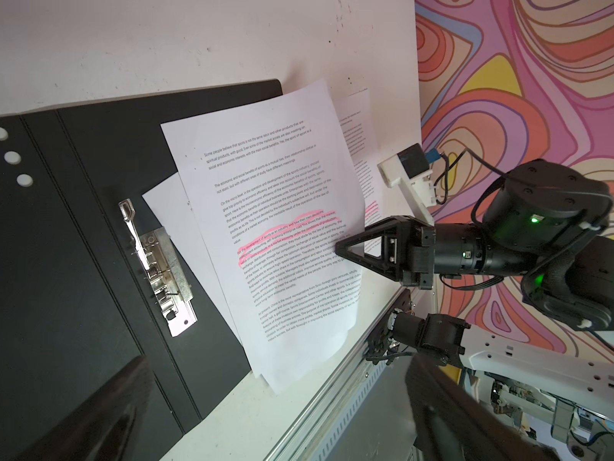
Question: Does the end effector need a leftward or rightward shift to align with the black strip at (56,112)?
A: left B: right
Answer: A

Question: The silver metal clip at (154,247), left or right of the fingertips, and how much?
A: right by 11 cm B: left by 11 cm
Answer: B

Question: Along the gripper's forward direction, how far do the fingertips have left to the black strip at (56,112)?
A: 14 cm B: 27 cm C: 51 cm
Answer: A

Question: How far must I push the gripper forward so the fingertips line up with the silver metal clip at (154,247)?
A: 7 cm B: 14 cm C: 66 cm D: 31 cm
Answer: B

Question: How far should the fingers shift up or down, in the wrist frame, to be in line with the black strip at (56,112)?
A: down by 7 cm B: up by 7 cm
Answer: B

